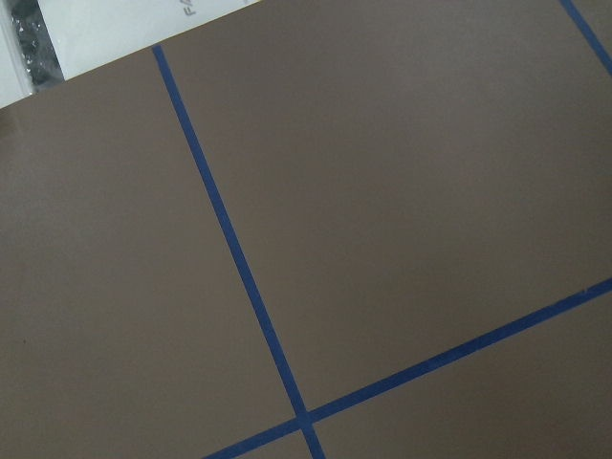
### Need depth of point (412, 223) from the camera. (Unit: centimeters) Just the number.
40.6

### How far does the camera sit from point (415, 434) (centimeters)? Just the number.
36.7

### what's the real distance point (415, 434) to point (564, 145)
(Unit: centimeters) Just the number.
29.3

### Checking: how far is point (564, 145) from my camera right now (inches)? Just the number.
16.2

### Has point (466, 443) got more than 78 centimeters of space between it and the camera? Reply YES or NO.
NO

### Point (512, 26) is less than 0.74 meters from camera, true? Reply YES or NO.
YES

